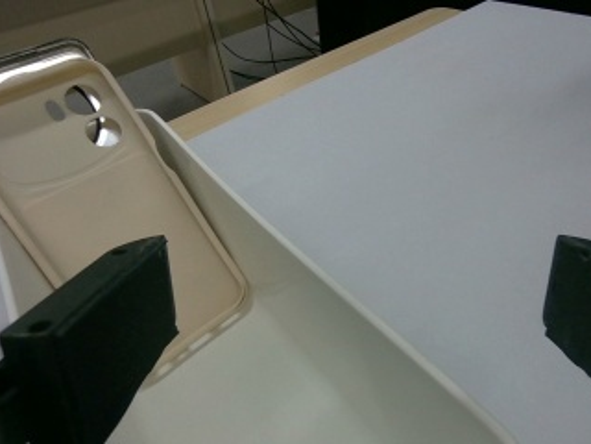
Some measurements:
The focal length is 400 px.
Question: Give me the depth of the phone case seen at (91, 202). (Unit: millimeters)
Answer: 230

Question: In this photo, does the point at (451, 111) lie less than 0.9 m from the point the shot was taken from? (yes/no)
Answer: yes

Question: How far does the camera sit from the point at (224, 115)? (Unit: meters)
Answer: 0.490

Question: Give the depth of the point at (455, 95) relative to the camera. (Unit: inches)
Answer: 15.9

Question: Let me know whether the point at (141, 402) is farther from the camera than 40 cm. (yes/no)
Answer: no

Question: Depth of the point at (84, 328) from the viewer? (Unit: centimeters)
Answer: 6.6

